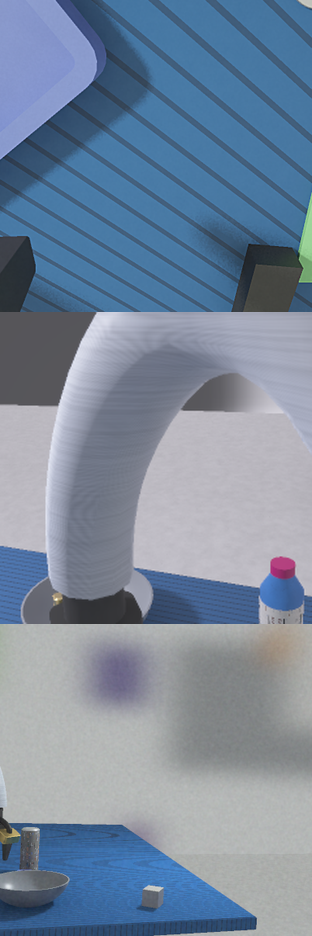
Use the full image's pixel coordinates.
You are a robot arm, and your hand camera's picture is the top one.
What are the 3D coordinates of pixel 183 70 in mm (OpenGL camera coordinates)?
(10, 32, -121)

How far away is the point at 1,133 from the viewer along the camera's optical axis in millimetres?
113

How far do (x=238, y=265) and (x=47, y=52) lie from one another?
127 mm

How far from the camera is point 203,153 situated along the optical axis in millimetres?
134

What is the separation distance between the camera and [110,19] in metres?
0.115

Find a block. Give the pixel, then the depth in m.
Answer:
[264,293], 0.146 m

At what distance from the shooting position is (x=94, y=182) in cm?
14.1

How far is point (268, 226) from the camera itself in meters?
0.148

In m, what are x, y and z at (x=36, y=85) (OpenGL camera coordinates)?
(-0.045, 0.026, -0.122)

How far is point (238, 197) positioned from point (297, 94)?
0.049 meters

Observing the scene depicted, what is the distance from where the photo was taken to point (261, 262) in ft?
0.462

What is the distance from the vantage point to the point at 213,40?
11.7cm

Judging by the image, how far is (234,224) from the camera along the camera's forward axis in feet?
0.486
